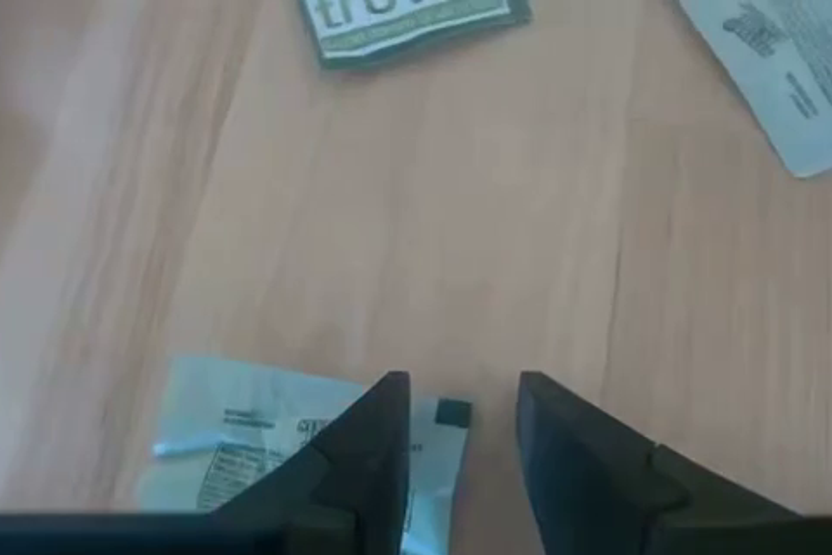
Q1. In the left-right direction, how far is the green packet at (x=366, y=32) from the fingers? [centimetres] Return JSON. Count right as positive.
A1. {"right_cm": -2.3}

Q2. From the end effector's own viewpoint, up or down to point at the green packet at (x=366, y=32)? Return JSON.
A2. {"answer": "up"}

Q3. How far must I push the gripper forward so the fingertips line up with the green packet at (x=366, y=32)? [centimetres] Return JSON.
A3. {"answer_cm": 5.2}

